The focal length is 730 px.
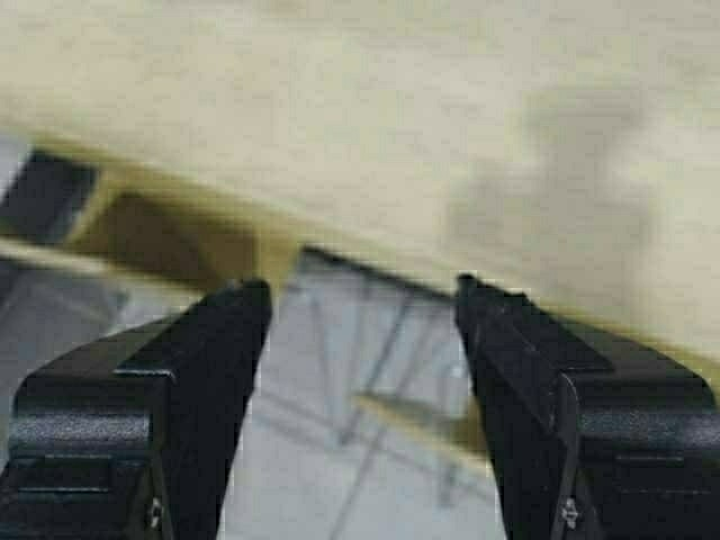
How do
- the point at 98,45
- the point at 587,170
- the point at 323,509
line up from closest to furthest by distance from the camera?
the point at 587,170
the point at 98,45
the point at 323,509

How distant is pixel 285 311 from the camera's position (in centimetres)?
138.0

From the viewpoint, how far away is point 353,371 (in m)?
1.30

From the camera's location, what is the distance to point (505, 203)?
0.60 meters

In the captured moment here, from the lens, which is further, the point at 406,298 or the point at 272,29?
the point at 406,298

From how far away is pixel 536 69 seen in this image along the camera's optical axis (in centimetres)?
64.5

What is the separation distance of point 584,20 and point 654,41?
6.5cm

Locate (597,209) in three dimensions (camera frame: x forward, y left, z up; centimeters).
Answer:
(57.6, -16.6, 3.3)

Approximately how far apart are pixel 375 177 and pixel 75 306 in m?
1.07

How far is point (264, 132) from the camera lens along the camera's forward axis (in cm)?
68.2

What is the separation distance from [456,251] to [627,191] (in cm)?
14.4

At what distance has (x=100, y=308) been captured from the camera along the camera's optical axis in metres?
1.46

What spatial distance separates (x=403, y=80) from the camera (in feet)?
2.20

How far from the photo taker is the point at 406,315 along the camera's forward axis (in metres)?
1.32

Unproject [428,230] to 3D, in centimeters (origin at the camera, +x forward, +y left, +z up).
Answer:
(60.1, -3.2, 1.8)

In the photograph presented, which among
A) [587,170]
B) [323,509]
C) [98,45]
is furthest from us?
[323,509]

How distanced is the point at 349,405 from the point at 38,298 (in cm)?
71.7

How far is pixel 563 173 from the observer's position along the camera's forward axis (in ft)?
1.95

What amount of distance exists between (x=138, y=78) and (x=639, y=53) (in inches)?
19.39

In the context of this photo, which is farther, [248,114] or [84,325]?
[84,325]

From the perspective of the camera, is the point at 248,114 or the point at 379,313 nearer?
the point at 248,114

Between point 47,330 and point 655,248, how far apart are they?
1.29m

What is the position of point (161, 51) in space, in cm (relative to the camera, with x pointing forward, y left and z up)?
(75.7, 23.9, 21.1)
